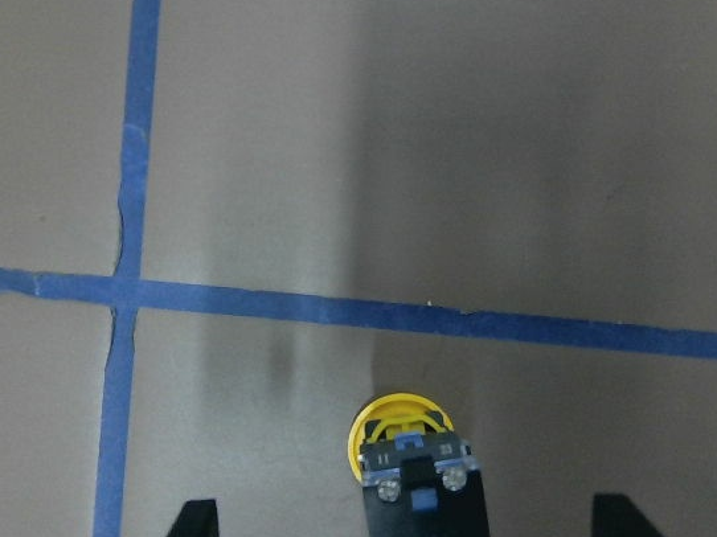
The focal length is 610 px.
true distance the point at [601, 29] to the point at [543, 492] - 6.6 inches
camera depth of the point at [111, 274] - 8.5 inches
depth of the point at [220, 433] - 8.6 inches
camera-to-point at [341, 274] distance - 8.6 inches
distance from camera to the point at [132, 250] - 8.5 inches
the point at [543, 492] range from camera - 8.8 inches
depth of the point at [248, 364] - 8.6 inches
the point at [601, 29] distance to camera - 8.6 inches
